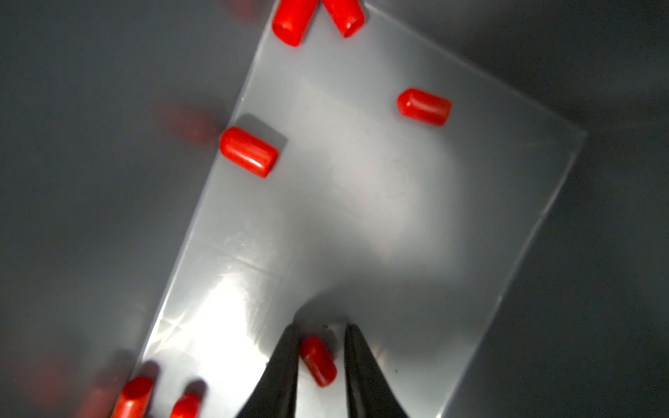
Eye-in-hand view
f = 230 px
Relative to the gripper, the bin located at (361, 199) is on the right.
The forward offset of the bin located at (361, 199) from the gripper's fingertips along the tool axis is 0.020 m.
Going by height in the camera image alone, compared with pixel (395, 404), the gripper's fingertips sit higher.
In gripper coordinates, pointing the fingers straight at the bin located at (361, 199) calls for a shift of 0.013 m to the right and 0.049 m up.
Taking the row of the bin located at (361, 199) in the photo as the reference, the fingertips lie below it.
